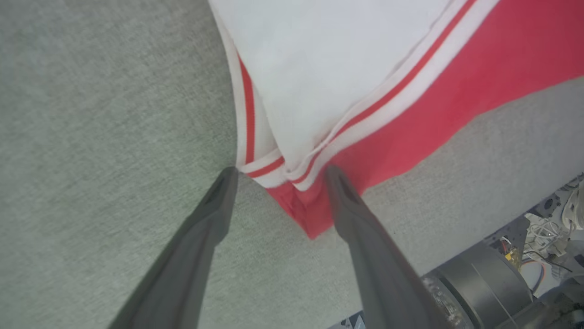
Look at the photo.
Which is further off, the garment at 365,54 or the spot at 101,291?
the spot at 101,291

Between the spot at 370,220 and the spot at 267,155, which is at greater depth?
the spot at 267,155

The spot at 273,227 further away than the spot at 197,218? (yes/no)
yes

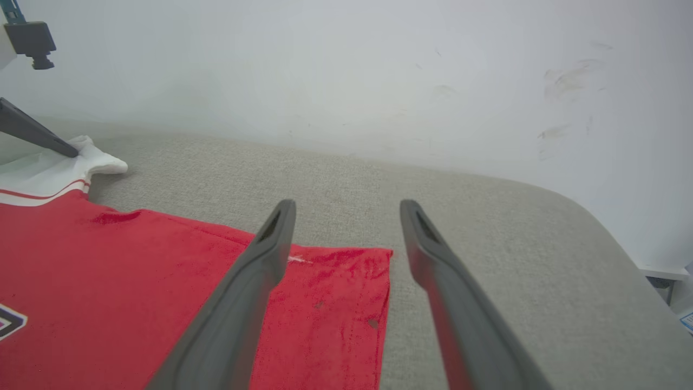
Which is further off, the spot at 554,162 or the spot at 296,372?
the spot at 554,162

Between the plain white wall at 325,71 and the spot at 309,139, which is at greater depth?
the spot at 309,139

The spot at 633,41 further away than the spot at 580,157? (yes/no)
no

